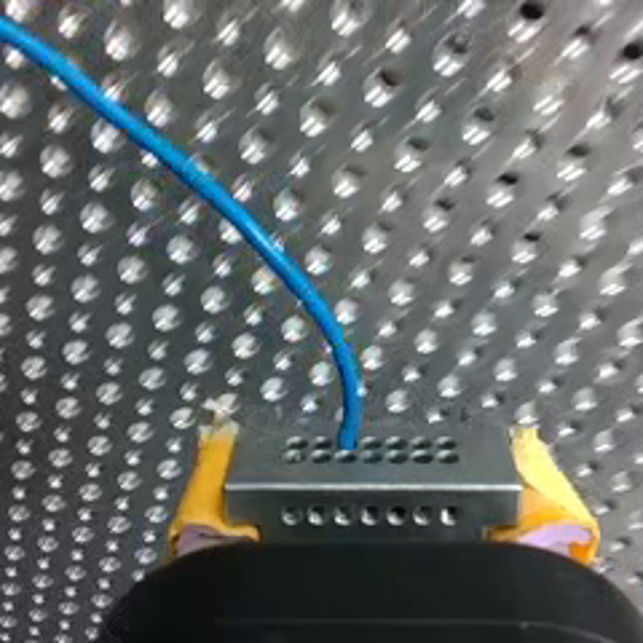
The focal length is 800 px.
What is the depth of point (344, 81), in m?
0.218
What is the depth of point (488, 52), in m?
0.208
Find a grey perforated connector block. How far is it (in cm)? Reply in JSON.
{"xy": [421, 486], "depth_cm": 10.7}
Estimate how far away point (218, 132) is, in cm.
23.3
